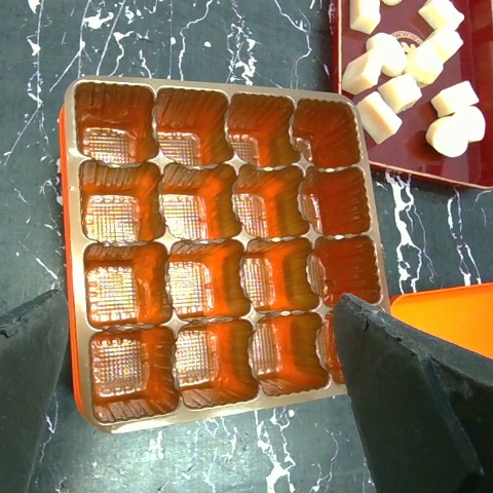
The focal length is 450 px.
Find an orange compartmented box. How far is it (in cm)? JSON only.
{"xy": [222, 225], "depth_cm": 27.9}
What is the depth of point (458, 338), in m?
0.349
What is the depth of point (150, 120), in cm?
25.5
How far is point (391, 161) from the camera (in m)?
0.362
